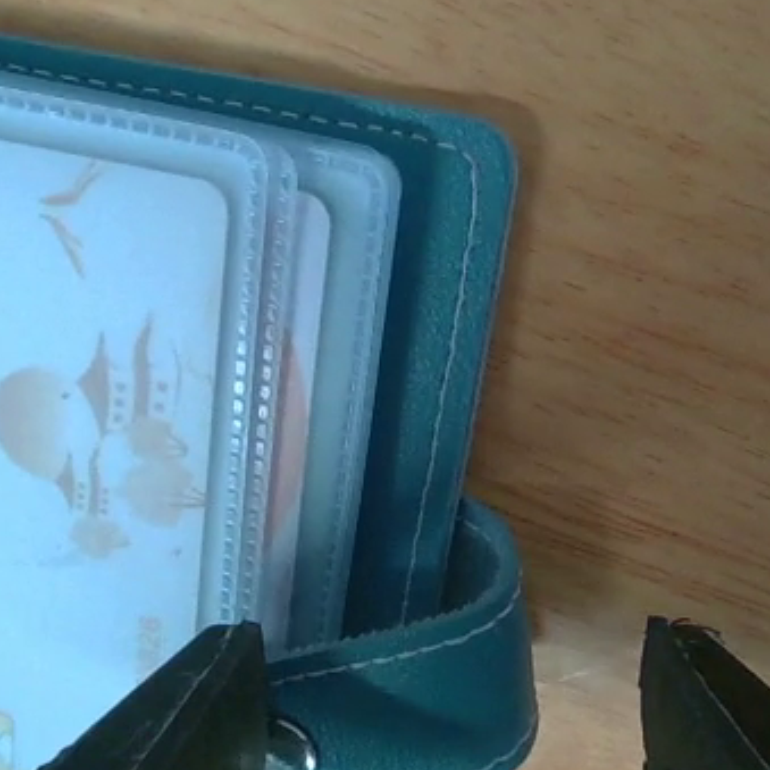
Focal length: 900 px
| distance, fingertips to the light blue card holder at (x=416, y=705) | 0.6 centimeters |
